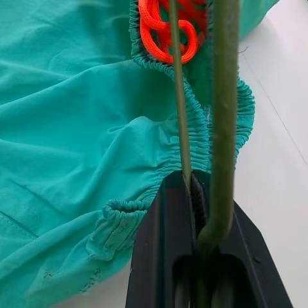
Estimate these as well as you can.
1. distance from camera to the gathered waistband at pixel 199,138?
Options: 5.0 centimetres | 1.1 centimetres | 10.8 centimetres | 2.3 centimetres
10.8 centimetres
2. Estimate how far from the lens pixel 268,90 is.
Options: 14.5 centimetres | 7.1 centimetres | 3.4 centimetres | 29.7 centimetres
29.7 centimetres
3. Say which is more distant from the camera: pixel 144,237 or pixel 110,214.
Options: pixel 110,214 | pixel 144,237
pixel 110,214
4. depth of pixel 8,12
Options: 35.0 centimetres | 10.9 centimetres | 19.5 centimetres | 6.1 centimetres
19.5 centimetres
5. What is the true 3D distance from pixel 110,214 to the gathered waistband at pixel 199,138?
Options: 23.4 centimetres | 10.6 centimetres | 51.2 centimetres | 4.8 centimetres
4.8 centimetres
6. What is the depth value of pixel 83,81?
Options: 26.9 centimetres | 45.5 centimetres | 16.0 centimetres
16.0 centimetres
7. So is pixel 26,152 further from the camera than 30 centimetres, would you say?
Options: Yes | No
No
